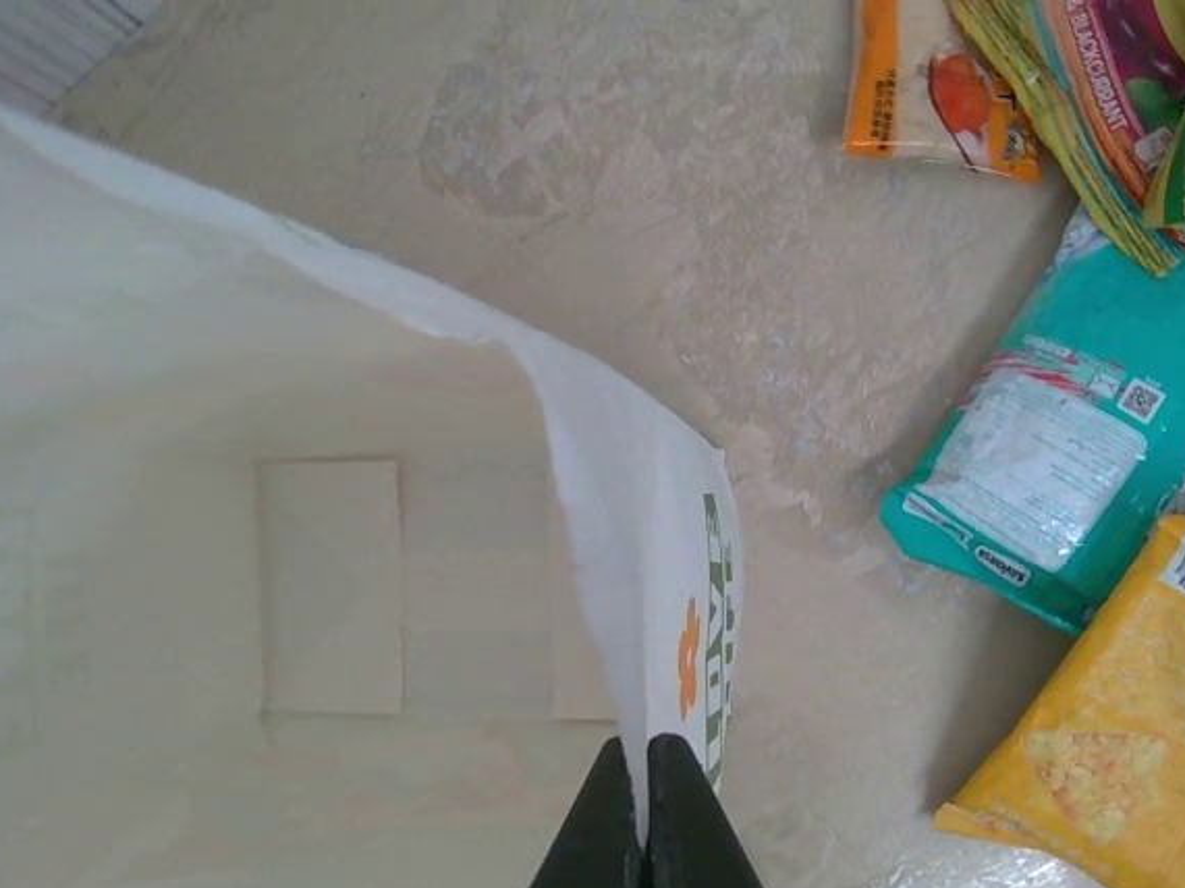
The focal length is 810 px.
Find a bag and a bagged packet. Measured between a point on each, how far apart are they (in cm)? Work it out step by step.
Bag: pixel (322, 523), depth ≈ 35.3 cm
Bagged packet: pixel (926, 102), depth ≈ 29.8 cm
Offset in the image plane ≈ 29.2 cm
Depth offset = 35.3 − 29.8 = 5.5 cm
Distance = √(offset in the image plane² + depth offset²) = √(29.2² + 5.5²) = 29.7 cm
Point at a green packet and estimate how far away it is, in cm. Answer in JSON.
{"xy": [1138, 395], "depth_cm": 27.6}
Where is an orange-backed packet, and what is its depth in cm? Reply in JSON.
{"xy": [1152, 768], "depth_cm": 27.4}
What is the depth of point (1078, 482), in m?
0.279
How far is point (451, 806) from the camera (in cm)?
34.6
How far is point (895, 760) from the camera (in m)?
0.320
